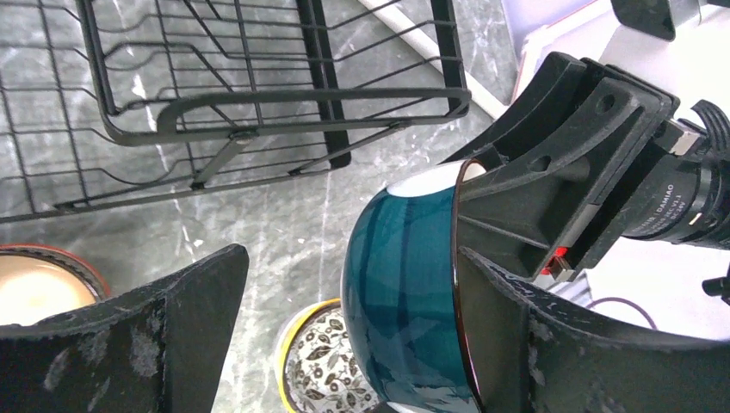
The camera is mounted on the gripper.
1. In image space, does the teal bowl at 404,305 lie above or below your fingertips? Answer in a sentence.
In the image, the teal bowl at 404,305 is below the fingertips.
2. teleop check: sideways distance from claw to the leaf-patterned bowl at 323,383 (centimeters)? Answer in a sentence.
Measured sideways from the fingers, the position of the leaf-patterned bowl at 323,383 is 3.7 cm to the left.
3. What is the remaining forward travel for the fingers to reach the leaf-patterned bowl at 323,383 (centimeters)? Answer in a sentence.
Depth-wise, along the approach, the leaf-patterned bowl at 323,383 lies in front of the fingers by 2.3 cm.
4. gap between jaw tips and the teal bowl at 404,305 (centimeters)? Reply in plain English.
Distance from the fingertips to the teal bowl at 404,305: 3.5 cm.
